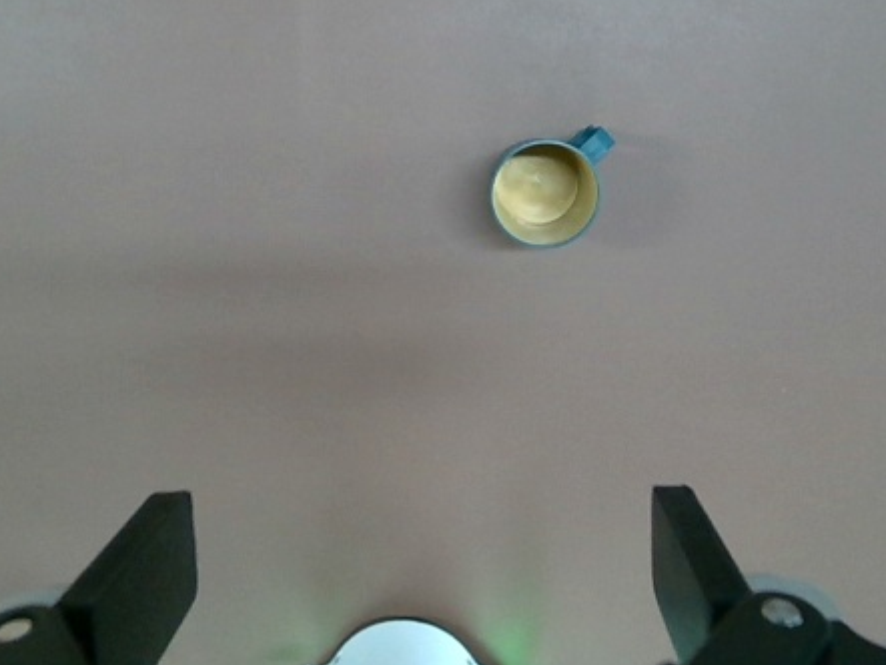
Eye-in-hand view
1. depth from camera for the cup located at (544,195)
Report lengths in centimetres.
65.8 cm.
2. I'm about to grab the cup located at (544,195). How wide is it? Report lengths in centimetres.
8.9 cm.
